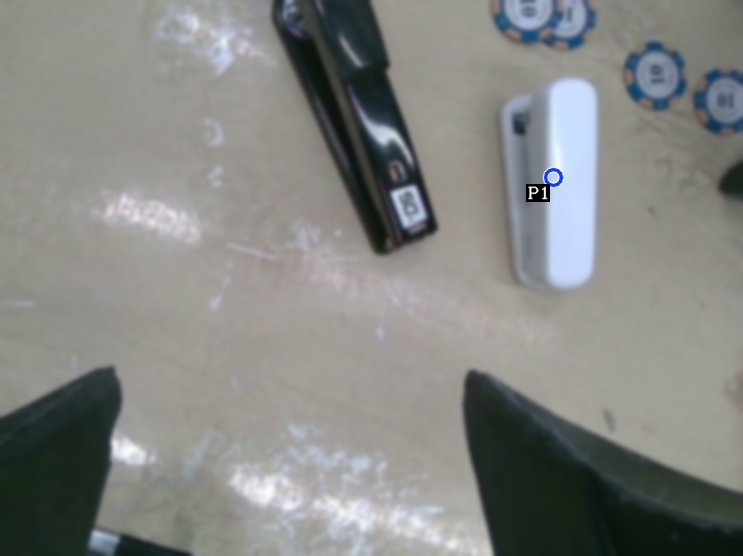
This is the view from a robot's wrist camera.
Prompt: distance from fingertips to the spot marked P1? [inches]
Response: It measures 8 in.

